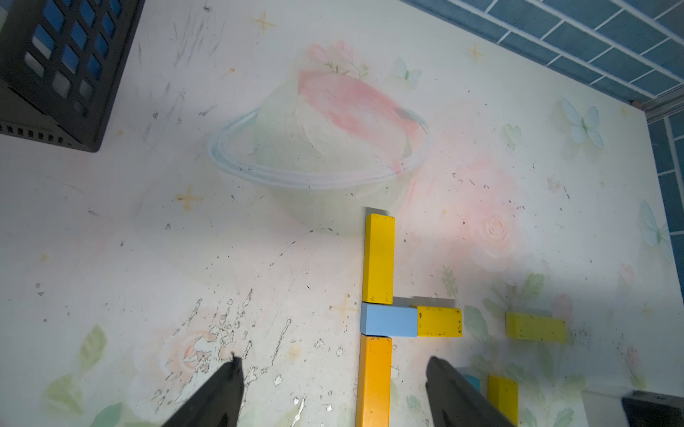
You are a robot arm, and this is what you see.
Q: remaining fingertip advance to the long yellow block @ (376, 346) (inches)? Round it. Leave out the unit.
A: 4
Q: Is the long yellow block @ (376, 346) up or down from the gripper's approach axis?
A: down
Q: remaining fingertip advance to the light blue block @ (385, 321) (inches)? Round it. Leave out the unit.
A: 5
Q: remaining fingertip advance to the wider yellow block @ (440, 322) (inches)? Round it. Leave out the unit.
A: 5
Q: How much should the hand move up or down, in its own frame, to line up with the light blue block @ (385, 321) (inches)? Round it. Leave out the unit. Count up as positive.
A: -4
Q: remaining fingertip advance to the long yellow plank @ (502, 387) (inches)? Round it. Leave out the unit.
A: 4
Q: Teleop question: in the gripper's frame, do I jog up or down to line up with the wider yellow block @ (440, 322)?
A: down
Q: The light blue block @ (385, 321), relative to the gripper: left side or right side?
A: right
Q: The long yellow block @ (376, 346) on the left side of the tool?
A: no
